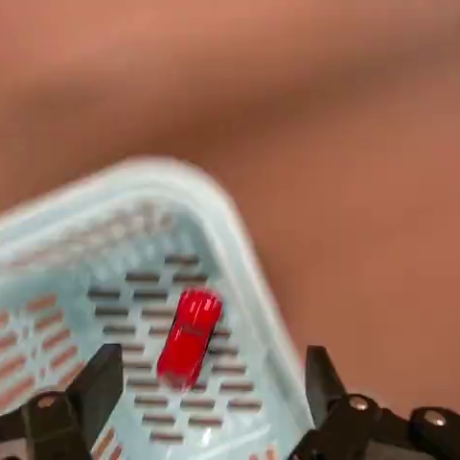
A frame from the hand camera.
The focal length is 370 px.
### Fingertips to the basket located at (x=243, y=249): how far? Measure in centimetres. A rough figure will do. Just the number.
9

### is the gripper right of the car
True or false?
True.

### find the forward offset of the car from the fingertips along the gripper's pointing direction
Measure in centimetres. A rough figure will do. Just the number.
20

